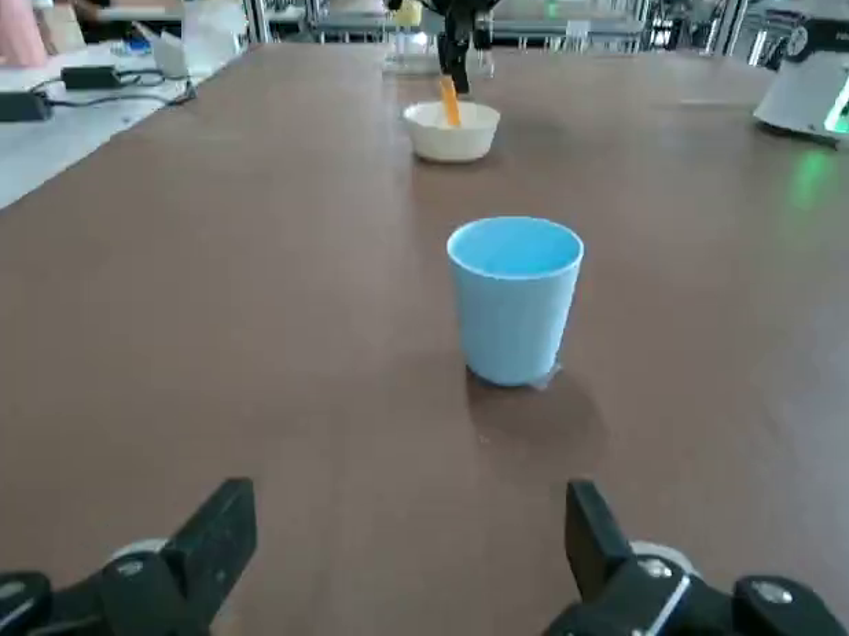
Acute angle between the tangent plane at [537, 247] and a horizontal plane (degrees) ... 73
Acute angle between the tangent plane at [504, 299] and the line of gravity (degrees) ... 2
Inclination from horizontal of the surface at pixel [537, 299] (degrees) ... 88
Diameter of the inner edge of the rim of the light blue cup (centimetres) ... 7
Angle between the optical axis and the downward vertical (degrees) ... 54
